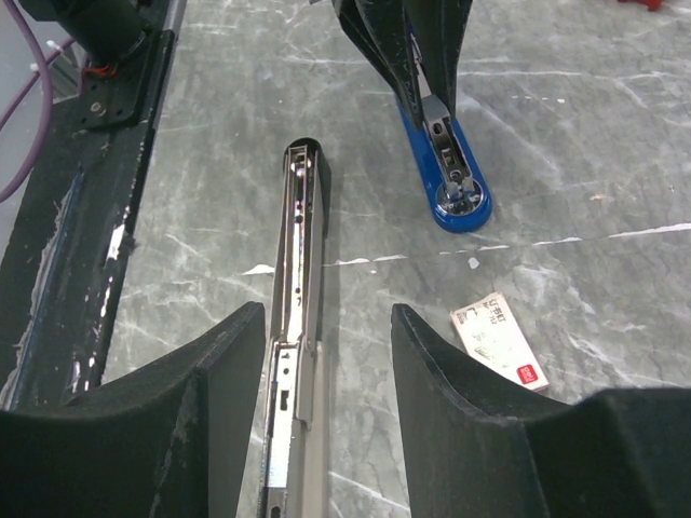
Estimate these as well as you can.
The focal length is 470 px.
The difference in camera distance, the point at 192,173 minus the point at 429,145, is 0.076 meters.
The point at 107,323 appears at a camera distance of 0.341 meters.
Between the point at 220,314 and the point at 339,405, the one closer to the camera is the point at 339,405.
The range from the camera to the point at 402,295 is 0.286 meters.
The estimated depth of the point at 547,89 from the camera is 0.315 meters.
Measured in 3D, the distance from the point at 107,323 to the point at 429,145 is 0.261 meters.
